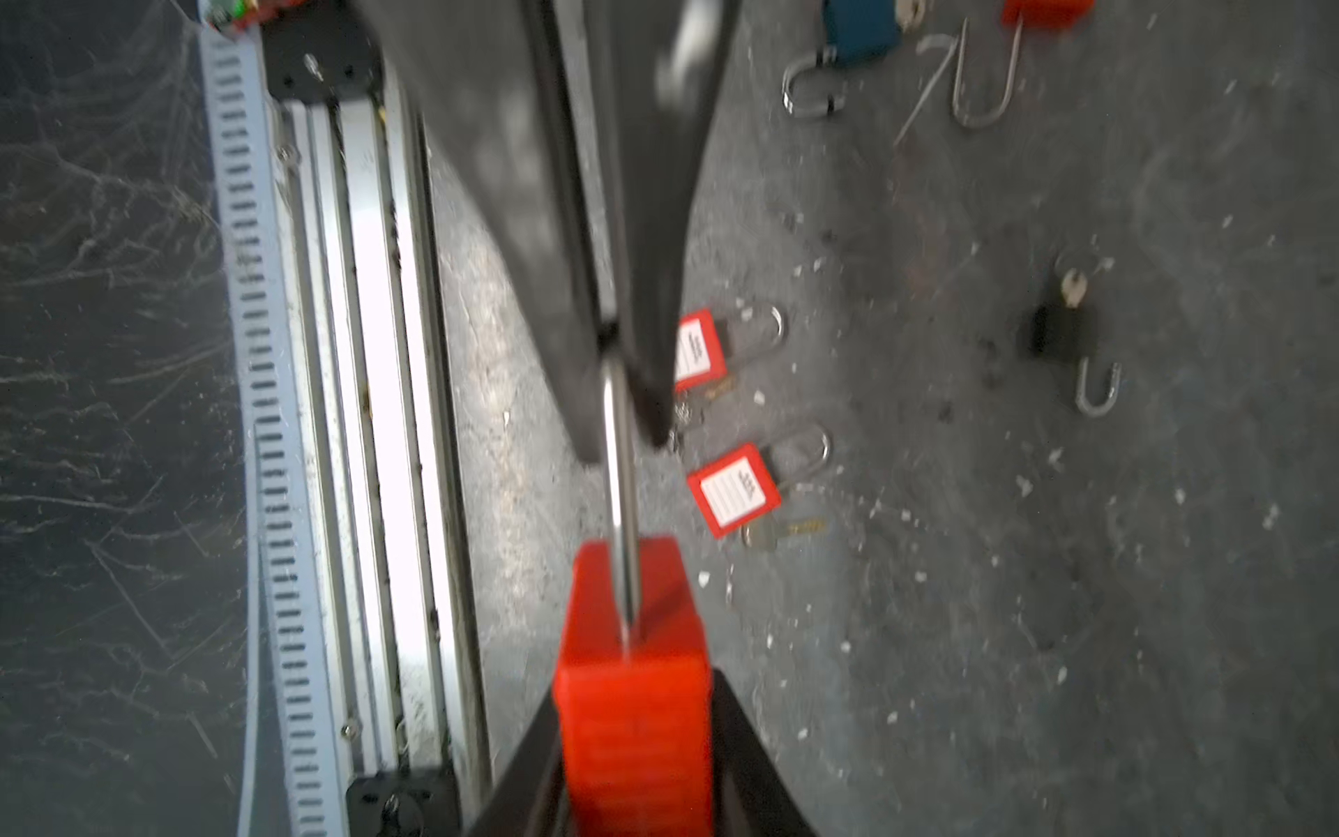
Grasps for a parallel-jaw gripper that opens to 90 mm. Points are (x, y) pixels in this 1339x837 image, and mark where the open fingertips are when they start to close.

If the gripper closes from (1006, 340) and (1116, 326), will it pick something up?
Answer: Yes

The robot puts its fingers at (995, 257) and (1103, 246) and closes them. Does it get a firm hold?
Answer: No

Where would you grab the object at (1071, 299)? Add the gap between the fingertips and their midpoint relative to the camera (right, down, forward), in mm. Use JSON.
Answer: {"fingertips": [[1015, 316], [1107, 319]], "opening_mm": 53, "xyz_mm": [252, -57, 280]}

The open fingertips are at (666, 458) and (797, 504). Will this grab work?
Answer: No

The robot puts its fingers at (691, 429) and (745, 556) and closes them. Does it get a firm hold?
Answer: No

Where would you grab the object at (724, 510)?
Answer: [[683, 512], [778, 459]]

